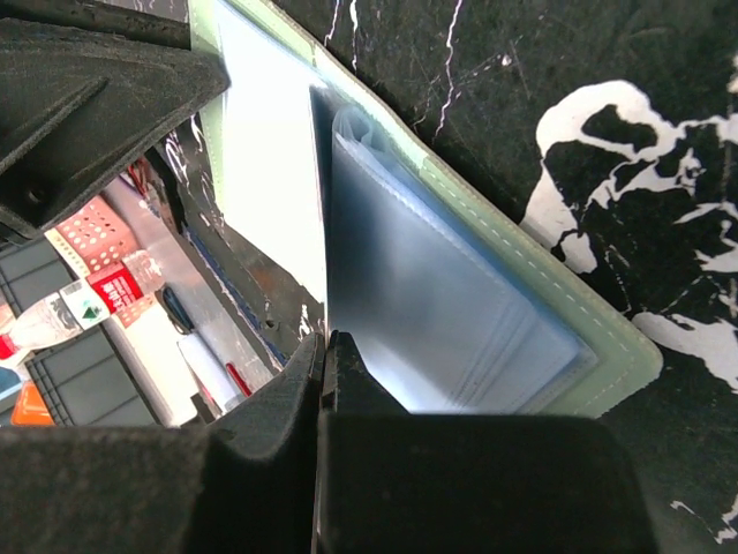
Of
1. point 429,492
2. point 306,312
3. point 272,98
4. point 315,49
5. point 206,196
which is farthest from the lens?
point 206,196

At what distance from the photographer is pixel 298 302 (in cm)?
24.2

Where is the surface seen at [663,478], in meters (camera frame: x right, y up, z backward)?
(0.060, -0.041, -0.103)

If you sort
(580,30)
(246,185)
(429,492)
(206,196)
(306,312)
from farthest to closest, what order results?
(206,196)
(306,312)
(246,185)
(580,30)
(429,492)

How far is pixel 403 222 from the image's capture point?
111 mm

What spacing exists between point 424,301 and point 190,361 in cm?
68.5

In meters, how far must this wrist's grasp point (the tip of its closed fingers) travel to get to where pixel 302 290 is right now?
0.08

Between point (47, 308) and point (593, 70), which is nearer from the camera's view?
point (593, 70)

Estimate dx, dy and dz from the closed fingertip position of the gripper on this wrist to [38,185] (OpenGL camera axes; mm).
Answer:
(-96, 49, -11)

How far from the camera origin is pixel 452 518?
0.096 feet

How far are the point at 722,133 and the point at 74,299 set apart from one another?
0.73 meters

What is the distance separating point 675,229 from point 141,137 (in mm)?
154

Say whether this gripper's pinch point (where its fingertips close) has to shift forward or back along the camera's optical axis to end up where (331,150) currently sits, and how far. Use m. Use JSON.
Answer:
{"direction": "back", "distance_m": 0.029}

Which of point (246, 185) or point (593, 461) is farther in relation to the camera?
point (246, 185)

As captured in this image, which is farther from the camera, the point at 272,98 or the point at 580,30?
the point at 272,98

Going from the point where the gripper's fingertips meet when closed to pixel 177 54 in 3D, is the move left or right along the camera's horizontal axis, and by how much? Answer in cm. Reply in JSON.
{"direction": "left", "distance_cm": 4.6}

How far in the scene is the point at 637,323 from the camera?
89 millimetres

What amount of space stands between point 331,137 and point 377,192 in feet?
0.06

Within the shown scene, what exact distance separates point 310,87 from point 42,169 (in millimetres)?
98

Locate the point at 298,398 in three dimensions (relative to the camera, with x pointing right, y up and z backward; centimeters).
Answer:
(-1.3, -2.2, -8.9)

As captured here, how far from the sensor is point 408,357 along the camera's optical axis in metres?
0.14

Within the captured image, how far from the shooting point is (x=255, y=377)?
0.48 metres

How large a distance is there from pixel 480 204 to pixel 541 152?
0.051 feet

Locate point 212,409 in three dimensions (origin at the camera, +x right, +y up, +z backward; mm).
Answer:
(-288, -243, -909)

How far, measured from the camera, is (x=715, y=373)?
0.267 feet

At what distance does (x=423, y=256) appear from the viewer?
0.11 m

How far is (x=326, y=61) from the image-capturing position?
0.393 feet
